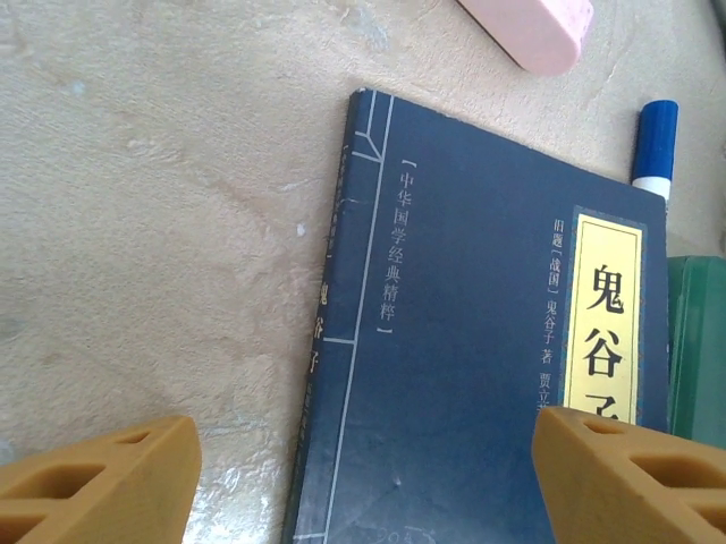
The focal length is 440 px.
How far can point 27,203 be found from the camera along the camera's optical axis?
0.295 feet

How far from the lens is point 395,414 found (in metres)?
0.121

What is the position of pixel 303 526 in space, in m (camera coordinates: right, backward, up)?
(-0.014, -0.110, -0.065)

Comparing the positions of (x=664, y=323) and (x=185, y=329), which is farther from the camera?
(x=664, y=323)

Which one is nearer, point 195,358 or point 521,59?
point 195,358

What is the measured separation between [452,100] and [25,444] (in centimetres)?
14.4

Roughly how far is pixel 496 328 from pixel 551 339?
23 mm

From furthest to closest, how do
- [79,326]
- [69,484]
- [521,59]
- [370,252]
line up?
[521,59]
[370,252]
[79,326]
[69,484]

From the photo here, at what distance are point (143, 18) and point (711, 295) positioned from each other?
21.2 cm

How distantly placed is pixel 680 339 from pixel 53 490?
0.199 metres

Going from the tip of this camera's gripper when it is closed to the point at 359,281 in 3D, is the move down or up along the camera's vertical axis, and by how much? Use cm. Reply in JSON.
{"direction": "up", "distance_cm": 3.1}

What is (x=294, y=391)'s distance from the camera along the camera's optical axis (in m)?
0.117

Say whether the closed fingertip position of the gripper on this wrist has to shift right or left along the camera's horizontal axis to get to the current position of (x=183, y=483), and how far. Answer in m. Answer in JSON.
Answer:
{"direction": "left", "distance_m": 0.036}

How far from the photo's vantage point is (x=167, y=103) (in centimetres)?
10.2

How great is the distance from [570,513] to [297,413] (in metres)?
0.067

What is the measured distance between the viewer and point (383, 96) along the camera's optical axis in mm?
121

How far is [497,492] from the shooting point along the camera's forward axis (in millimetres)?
134

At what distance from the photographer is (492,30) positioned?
14.5 cm

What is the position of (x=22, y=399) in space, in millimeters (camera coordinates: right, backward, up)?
(-69, -89, -27)

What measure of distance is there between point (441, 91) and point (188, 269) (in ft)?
0.311

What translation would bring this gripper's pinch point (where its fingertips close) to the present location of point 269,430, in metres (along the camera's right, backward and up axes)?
(-0.024, -0.020, -0.007)

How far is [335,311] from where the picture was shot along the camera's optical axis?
11.4cm

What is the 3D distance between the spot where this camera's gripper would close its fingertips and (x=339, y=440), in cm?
2.3

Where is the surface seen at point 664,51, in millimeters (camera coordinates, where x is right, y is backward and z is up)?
(141, -202, 100)

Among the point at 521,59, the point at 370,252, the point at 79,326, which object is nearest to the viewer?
the point at 79,326

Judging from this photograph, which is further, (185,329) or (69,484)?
(185,329)

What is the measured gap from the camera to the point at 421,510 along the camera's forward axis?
124mm
